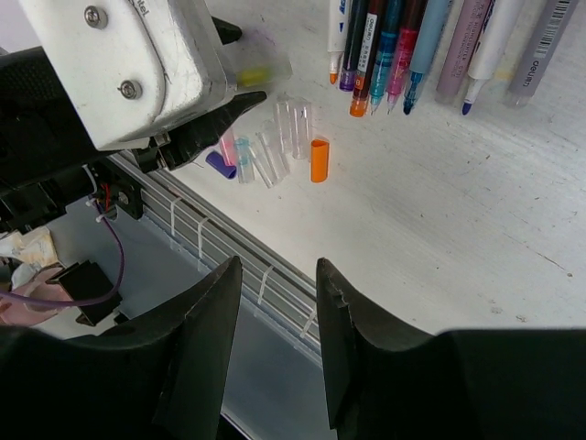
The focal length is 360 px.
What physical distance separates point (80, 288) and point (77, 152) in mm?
676

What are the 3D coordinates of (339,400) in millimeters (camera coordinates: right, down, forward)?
(11, 41, 83)

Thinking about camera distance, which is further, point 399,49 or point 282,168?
point 282,168

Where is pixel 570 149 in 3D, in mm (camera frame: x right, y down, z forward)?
(138, -38, 177)

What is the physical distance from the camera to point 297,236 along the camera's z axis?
0.34 metres

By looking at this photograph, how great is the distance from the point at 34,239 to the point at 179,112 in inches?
39.05

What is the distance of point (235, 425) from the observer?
31.36 inches

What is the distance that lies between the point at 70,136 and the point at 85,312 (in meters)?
0.69

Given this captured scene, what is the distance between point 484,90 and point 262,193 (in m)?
0.20

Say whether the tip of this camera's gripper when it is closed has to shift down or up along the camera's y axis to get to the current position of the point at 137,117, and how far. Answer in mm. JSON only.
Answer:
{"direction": "up", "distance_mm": 49}

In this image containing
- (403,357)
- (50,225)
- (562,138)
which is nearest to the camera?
(403,357)

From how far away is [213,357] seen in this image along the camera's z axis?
0.10m

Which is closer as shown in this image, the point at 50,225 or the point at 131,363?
the point at 131,363

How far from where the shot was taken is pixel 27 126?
15.5cm

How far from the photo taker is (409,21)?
18.2 centimetres

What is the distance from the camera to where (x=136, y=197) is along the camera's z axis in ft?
1.58

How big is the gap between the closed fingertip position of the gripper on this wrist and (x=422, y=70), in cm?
13.1

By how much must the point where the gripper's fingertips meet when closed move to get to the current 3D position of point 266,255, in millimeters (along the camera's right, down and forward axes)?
(-22, 15, 233)

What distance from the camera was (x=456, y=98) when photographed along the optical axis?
0.640 feet

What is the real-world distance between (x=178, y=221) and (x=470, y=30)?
385mm

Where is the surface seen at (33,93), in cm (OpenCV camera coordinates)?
(-11.3, -5.7, 15.4)

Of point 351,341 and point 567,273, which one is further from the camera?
point 567,273

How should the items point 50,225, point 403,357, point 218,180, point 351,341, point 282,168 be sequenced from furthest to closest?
point 50,225 > point 218,180 > point 282,168 > point 351,341 > point 403,357

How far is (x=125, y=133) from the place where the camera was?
0.11 m

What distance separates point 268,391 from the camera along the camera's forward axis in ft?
1.92

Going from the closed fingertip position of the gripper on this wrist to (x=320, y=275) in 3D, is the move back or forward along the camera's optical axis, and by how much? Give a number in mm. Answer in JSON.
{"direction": "back", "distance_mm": 20}

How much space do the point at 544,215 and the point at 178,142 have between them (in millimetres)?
213
